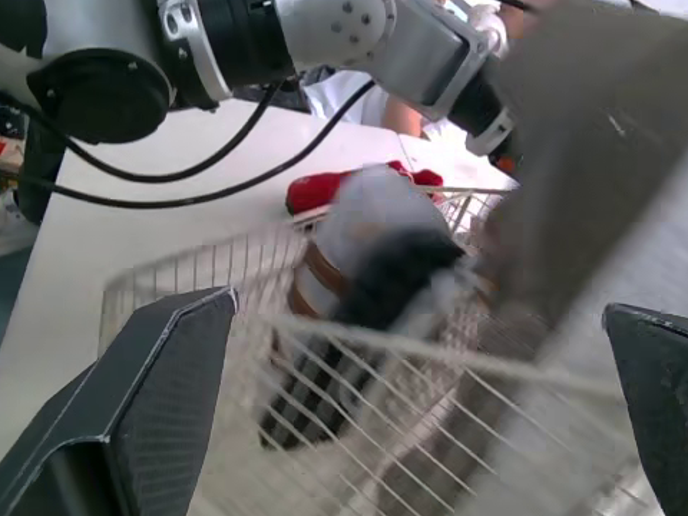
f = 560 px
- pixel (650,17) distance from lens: 190 millimeters
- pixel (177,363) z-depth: 76 millimeters
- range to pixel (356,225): 258 millimeters
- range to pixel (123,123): 308 millimeters
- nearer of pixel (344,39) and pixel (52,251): pixel (344,39)
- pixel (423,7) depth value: 326 millimeters
